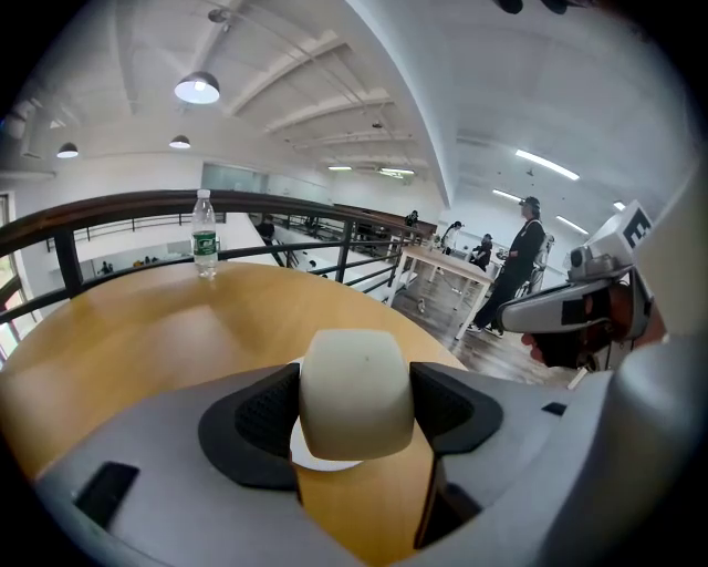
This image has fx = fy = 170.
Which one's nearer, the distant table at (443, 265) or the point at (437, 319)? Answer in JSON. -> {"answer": "distant table at (443, 265)"}
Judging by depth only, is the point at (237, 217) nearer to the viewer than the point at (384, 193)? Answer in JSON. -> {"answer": true}
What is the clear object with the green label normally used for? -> Holding drinking water
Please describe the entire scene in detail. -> A gripper holds a cream-coloured, rounded block above a round wooden table, on which a clear plastic bottle with a green label stands near a dark railing. Beyond the railing lies a large white interior with hanging dome lamps and ceiling beams. To the right, several people in mostly dark clothing are near a light-topped table, and part of another mechanical device is visible closer to the camera.
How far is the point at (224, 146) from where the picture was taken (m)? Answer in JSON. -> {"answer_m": 3.8}
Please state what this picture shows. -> The picture shows a gripper grasping a pale, rounded object over a round wooden table in a spacious white room where several people are present in the background.
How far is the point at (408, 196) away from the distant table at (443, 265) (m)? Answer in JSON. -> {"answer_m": 5.4}
